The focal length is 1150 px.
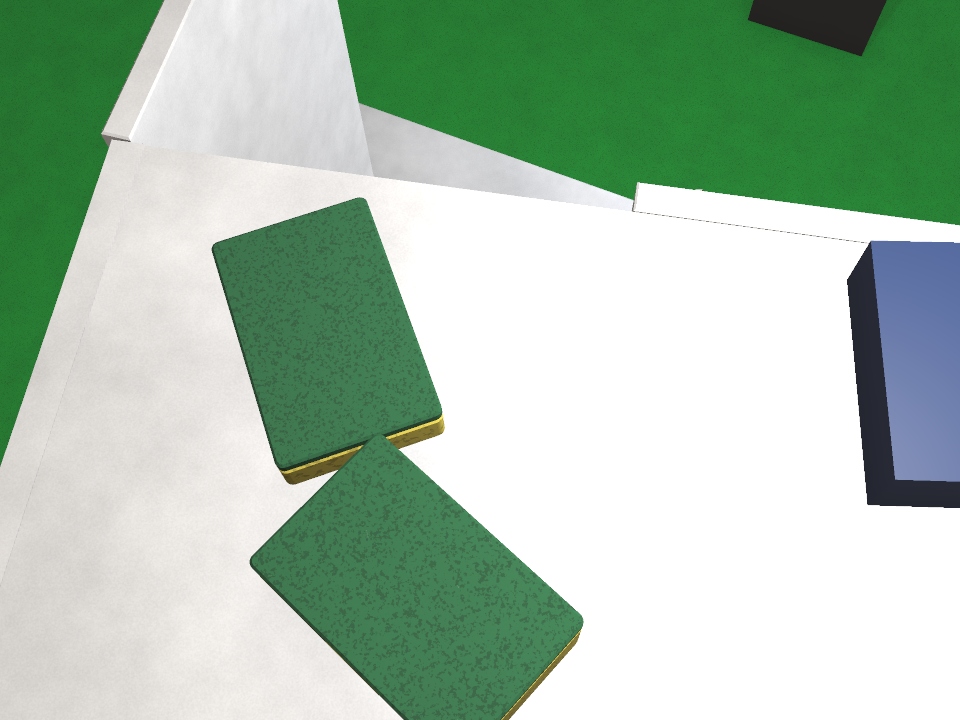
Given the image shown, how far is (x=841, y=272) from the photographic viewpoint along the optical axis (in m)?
0.47

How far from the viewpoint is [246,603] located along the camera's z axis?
422 mm

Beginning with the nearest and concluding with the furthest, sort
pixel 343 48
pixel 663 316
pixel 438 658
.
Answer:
pixel 438 658 → pixel 663 316 → pixel 343 48

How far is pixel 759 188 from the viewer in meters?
2.09

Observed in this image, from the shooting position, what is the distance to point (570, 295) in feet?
1.53

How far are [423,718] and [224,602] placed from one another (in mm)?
96

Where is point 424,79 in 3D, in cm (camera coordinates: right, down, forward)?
(-10.6, -53.5, 219.9)

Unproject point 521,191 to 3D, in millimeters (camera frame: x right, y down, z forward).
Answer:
(40, -163, 1113)

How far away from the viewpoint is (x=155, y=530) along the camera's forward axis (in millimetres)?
433

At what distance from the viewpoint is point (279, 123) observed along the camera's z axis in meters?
0.68

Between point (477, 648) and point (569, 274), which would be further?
point (569, 274)

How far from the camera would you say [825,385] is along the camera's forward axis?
0.45 metres

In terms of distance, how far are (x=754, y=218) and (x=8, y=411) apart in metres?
1.75

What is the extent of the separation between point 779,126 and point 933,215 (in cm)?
31.9

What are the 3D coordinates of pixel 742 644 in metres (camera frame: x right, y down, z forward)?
(0.094, 0.102, 0.412)

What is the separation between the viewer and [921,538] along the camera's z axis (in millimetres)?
425

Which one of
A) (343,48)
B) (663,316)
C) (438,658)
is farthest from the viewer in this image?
(343,48)

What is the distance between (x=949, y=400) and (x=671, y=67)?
6.186ft

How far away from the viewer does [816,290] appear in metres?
0.47

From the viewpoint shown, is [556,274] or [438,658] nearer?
[438,658]

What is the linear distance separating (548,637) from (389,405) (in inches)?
4.08

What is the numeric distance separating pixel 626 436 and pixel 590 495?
0.03 metres
